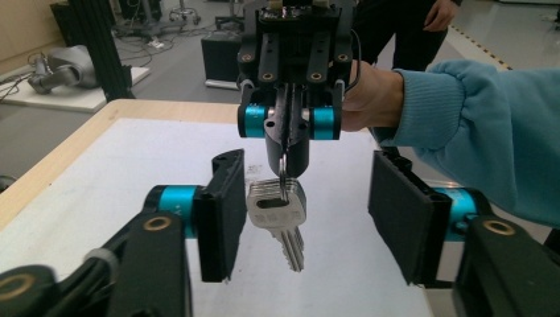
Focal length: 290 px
Along the viewing direction, how far away is the surface at x=73, y=49?
A: 307.1 cm
B: 186.6 cm
C: 505.6 cm
D: 113.3 cm
B: 186.6 cm
So how far is the surface at x=73, y=49 from the surface at x=237, y=40?
A: 52.6 cm
B: 107.3 cm
B: 107.3 cm
Depth reading at the surface at x=289, y=86?
A: 21.8 cm
B: 11.1 cm
C: 15.5 cm
C: 15.5 cm
